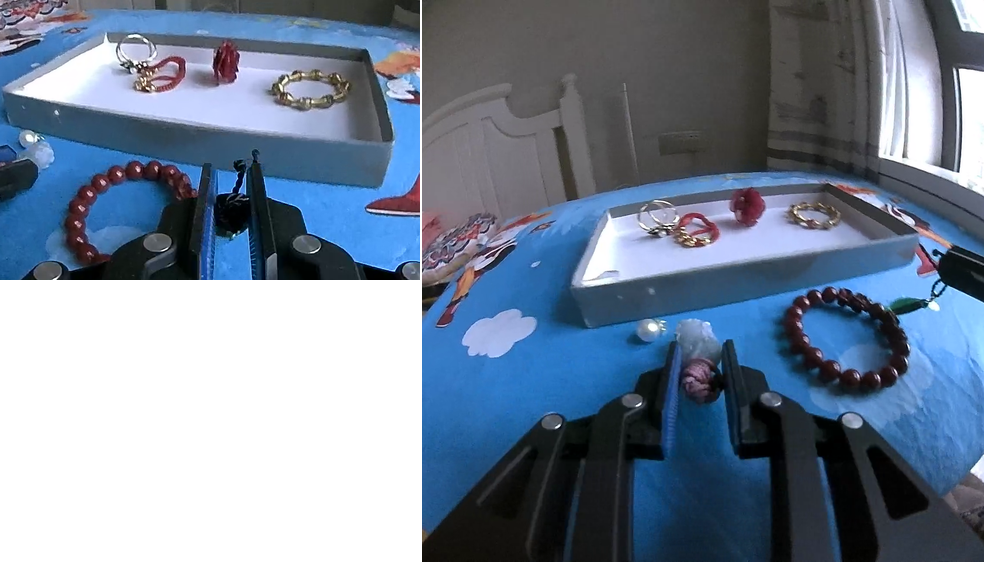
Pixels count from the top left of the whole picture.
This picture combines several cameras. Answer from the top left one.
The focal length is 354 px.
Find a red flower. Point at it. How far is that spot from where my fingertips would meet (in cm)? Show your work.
Where the fingertips would meet: at (233, 189), depth: about 12.9 cm
Red flower: at (225, 60), depth: about 31.3 cm
Ahead = object depth - fingertip depth = 31.3 - 12.9 = 18.4 cm
Right of the fingertips: about -0.6 cm
Down from the fingertips: about -6.4 cm
Straight-line distance = sqrt(ahead^2 + right^2 + down^2) = sqrt(18.4^2 + (-0.6)^2 + (-6.4)^2) = 19.5 cm
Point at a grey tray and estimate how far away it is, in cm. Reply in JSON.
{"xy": [200, 139], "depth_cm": 20.8}
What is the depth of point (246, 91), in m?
0.315
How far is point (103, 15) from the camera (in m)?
0.598
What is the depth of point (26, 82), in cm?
27.7
